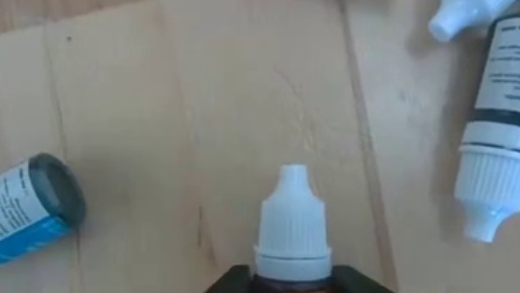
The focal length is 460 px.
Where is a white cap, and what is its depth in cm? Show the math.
Position in the image: (291, 249)
Edges: (287, 166), (294, 280)
Size in pixels = sqrt((294 - 287)^2 + (280 - 166)^2) = 114 px
True size ≈ 2.5 cm
Depth = focal length * true size / size in pixels = 460 * 2.5 / 114 = 10.1 cm
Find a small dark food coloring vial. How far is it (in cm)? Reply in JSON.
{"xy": [21, 210], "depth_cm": 9.9}
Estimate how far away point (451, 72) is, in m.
0.111
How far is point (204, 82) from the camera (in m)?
0.113
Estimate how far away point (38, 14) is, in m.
0.114
